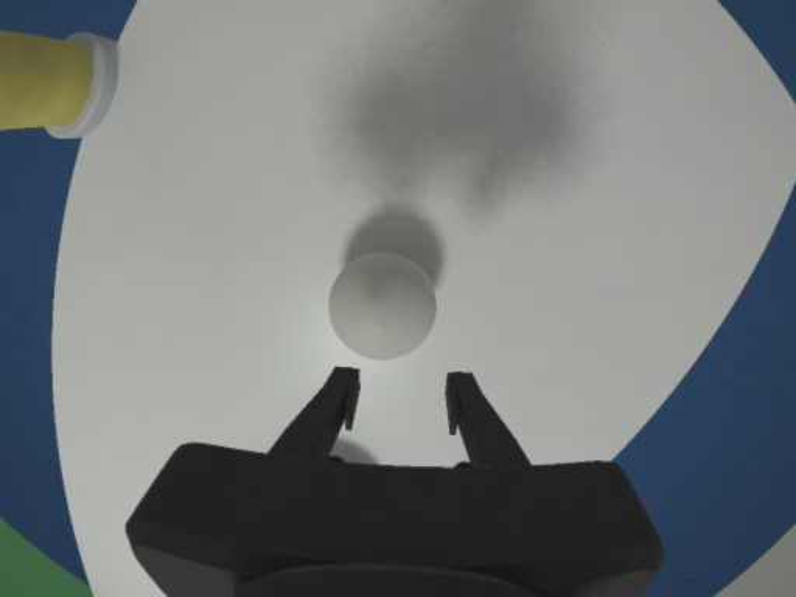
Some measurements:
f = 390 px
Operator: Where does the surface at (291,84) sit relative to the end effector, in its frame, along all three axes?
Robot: My fingers reach the surface at (291,84) once I move 7.6 centimeters left, 14.6 centimeters up and 11.0 centimeters forward.
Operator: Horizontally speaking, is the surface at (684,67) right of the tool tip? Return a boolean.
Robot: True
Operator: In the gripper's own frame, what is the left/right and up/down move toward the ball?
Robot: The horizontal and vertical correction to target the ball is 1.2 centimeters left and 1.7 centimeters up.
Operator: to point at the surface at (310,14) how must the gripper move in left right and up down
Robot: The horizontal and vertical correction to target the surface at (310,14) is 6.4 centimeters left and 19.6 centimeters up.
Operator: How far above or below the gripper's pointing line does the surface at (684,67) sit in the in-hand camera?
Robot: Looking through the wrist camera, the vertical separation between the gripper's forward line and the surface at (684,67) is 18.7 centimeters up.
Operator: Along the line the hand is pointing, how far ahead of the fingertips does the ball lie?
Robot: The along-axis distance from the fingertips to the ball works out to 4.7 centimeters.
